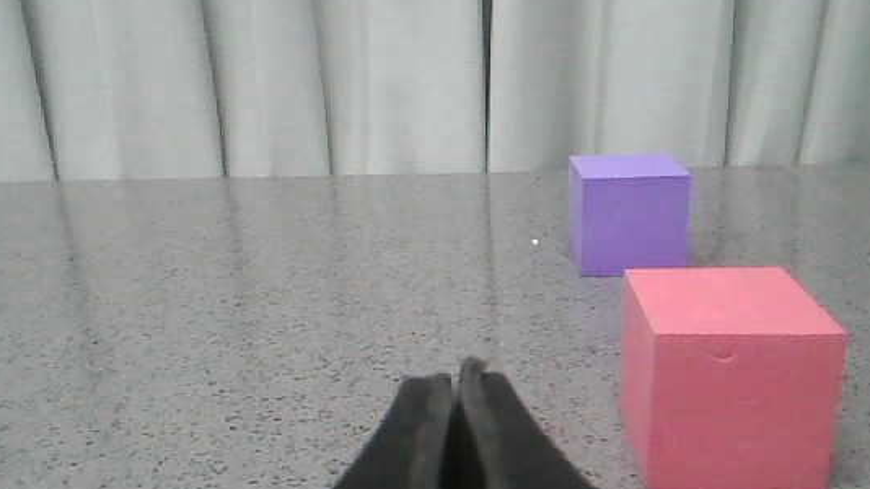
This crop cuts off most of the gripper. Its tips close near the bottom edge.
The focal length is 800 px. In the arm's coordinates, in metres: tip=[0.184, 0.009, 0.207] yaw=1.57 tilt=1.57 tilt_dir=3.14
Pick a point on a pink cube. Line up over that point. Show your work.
Pink cube: pixel (729, 378)
Spot straight below the gripper: below the image
Error right in the image ≈ 0.090 m
Error up in the image ≈ 0.130 m
Image right, in the arm's axes = (cos(yaw), sin(yaw)) = (cos(1.57), sin(1.57)) = (0.001, 1.000)
Image up, in the arm's axes = (-sin(yaw), cos(yaw)) = (-1.000, 0.001)
Move = error right × image right + error up × image up = 0.090 × (0.001, 1.000) + 0.130 × (-1.000, 0.001) = (-0.130, 0.090) m
New position = tip + move = (0.184, 0.009) + (-0.130, 0.090) = (0.054, 0.099) m
Distance to move = √((-0.130)² + 0.090²) = 0.158 m
Lined up already (within 0.02 m)? 0.158 ≥ 0.02, so no
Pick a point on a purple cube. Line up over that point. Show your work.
Purple cube: pixel (631, 211)
Spot straight below the gripper: below the image
Error right in the image ≈ 0.105 m
Error up in the image ≈ 0.332 m
Image right, in the arm's axes = (cos(yaw), sin(yaw)) = (cos(1.57), sin(1.57)) = (0.001, 1.000)
Image up, in the arm's axes = (-sin(yaw), cos(yaw)) = (-1.000, 0.001)
Move = error right × image right + error up × image up = 0.105 × (0.001, 1.000) + 0.332 × (-1.000, 0.001) = (-0.332, 0.105) m
New position = tip + move = (0.184, 0.009) + (-0.332, 0.105) = (-0.148, 0.114) m
Distance to move = √((-0.332)² + 0.105²) = 0.348 m
Lined up already (within 0.02 m)? 0.348 ≥ 0.02, so no
